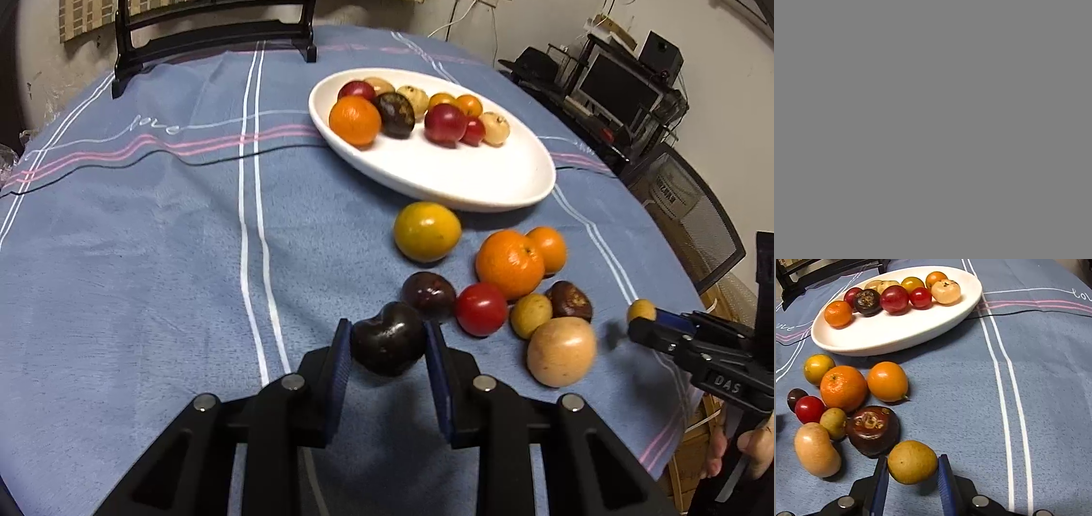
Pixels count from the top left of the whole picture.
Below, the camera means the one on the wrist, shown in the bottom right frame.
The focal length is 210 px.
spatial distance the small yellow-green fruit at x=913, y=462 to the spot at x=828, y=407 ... 130 mm
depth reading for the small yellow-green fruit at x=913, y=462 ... 105 mm
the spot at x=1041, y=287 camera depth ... 290 mm
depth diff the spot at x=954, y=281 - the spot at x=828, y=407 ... 85 mm
